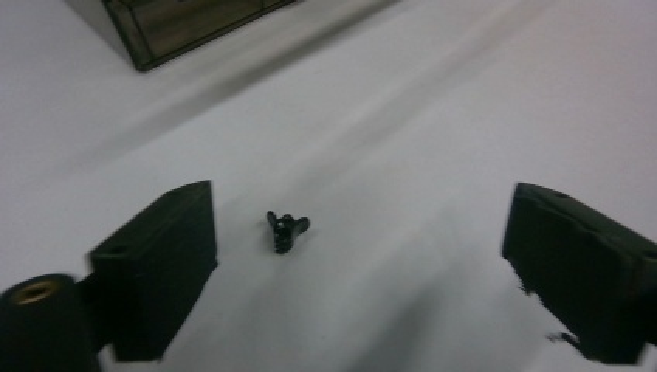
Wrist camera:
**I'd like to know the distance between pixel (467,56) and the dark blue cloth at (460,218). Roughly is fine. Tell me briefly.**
I can't spot any dark blue cloth.

